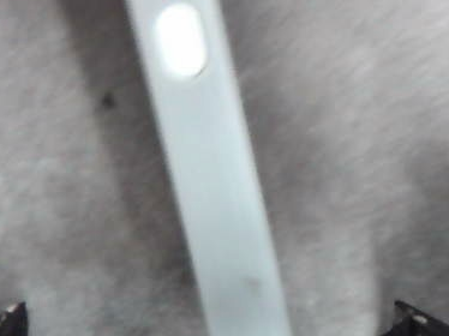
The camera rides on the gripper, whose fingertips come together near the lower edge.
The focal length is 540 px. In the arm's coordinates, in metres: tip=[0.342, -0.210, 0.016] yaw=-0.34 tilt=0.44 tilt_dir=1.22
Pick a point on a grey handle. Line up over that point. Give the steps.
Grey handle: pixel (217, 249)
Spot straight below the gripper: (209, 322)
Gap right in the image: about 0.002 m
Gap up in the image: about 0.018 m
Image right, in the arm's axes = (cos(yaw), sin(yaw)) = (cos(-0.34), sin(-0.34)) = (0.943, -0.333)
Image up, in the arm's axes = (-sin(yaw), cos(yaw)) = (0.333, 0.943)
Move = gap right * image right + gap up * image up = 0.002 * (0.943, -0.333) + 0.018 * (0.333, 0.943) = (0.008, 0.016) m
Target = tip + move = (0.342, -0.210) + (0.008, 0.016) = (0.350, -0.194) m
Distance to move = sqrt(0.008^2 + 0.016^2) = 0.018 m
Lined up already (within 0.02 m)? 0.018 < 0.02, so yes
